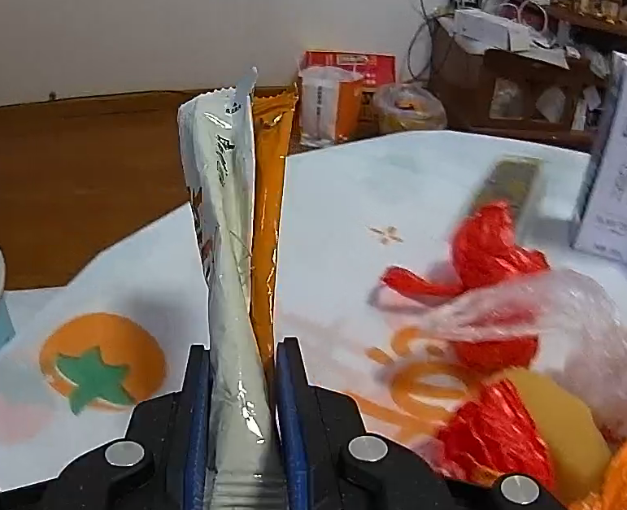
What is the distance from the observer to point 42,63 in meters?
1.81

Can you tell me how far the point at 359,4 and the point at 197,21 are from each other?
657mm

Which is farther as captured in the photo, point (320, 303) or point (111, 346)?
point (320, 303)

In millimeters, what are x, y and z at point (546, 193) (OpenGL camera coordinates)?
(184, 45, -360)

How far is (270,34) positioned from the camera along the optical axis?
1.88m

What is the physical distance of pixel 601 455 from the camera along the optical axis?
0.520 feet

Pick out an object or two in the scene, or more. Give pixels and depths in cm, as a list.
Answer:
- tomato-print tablecloth (97, 364): 21.0 cm
- white-and-orange snack wrapper (232, 228): 11.4 cm

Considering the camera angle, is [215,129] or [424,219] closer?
[215,129]

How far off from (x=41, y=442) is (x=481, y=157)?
365mm

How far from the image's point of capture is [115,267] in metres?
0.27

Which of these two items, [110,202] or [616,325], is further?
[110,202]

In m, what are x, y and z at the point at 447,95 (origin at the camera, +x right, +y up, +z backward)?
(0.546, 0.618, -1.872)

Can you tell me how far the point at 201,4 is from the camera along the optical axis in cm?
176.5

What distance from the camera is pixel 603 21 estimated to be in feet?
4.90

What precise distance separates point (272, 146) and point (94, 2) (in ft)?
6.66

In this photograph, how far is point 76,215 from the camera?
54.29 inches

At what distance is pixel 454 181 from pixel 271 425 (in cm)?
30.0

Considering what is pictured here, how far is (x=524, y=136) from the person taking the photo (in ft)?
5.64
